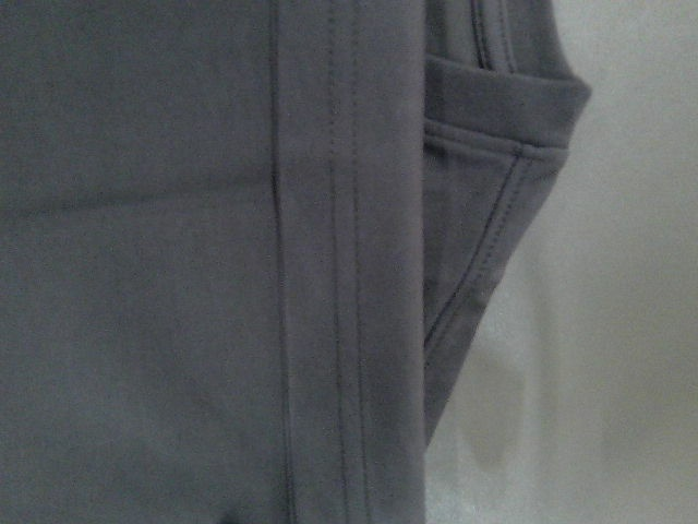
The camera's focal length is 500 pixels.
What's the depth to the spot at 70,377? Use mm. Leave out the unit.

137

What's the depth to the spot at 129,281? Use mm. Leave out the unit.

136

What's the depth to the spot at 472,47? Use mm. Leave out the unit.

137

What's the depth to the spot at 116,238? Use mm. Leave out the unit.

135

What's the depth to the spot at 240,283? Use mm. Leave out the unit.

137

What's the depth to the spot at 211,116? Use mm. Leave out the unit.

133

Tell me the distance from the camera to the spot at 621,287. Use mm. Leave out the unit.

156

